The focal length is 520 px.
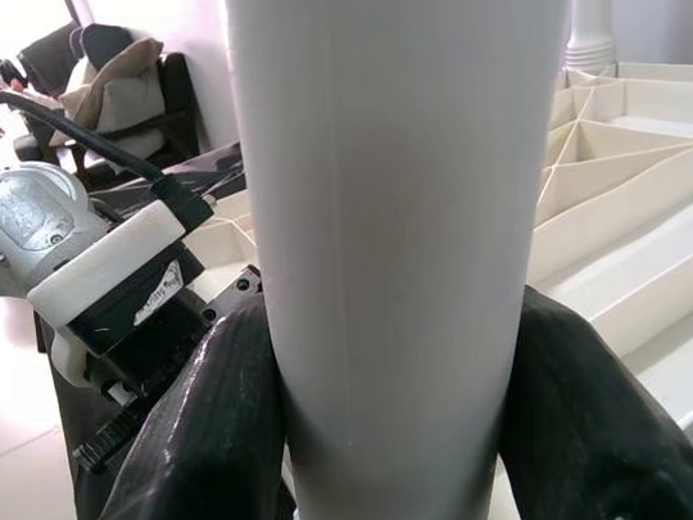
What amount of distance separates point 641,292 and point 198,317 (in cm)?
19.3

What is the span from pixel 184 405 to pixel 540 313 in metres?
0.05

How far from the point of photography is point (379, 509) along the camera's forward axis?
71 mm

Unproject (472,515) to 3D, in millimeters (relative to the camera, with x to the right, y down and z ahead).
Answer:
(19, 39, 79)

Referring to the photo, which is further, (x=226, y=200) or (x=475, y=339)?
(x=226, y=200)

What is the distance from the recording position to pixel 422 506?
7.1 centimetres

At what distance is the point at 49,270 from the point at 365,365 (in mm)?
193

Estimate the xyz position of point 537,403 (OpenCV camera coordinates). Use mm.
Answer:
(24, 18, 66)

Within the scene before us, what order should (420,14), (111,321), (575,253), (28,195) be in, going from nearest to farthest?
(420,14)
(111,321)
(28,195)
(575,253)

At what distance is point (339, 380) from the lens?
0.206 ft

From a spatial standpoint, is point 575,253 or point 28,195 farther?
point 575,253

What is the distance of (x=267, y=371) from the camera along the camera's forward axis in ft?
0.22

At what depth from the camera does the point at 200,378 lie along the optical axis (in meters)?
0.06

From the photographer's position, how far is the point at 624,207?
12.98 inches

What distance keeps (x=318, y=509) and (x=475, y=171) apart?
54 millimetres

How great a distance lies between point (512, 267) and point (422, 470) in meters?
0.03

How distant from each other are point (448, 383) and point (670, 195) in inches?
14.11

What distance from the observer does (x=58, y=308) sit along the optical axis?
0.521 feet

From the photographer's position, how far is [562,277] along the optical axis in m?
0.30

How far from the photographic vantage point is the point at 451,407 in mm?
64

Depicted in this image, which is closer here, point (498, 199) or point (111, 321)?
point (498, 199)

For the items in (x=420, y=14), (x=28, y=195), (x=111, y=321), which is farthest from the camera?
(x=28, y=195)

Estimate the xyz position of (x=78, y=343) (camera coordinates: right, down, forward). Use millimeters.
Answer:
(-95, 30, 183)
